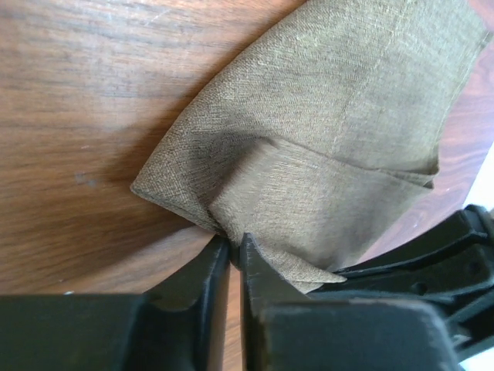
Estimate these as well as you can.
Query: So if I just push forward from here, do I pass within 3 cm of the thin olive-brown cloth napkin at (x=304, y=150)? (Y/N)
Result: N
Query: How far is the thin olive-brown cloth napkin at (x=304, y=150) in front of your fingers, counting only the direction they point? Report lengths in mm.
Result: approx. 60 mm
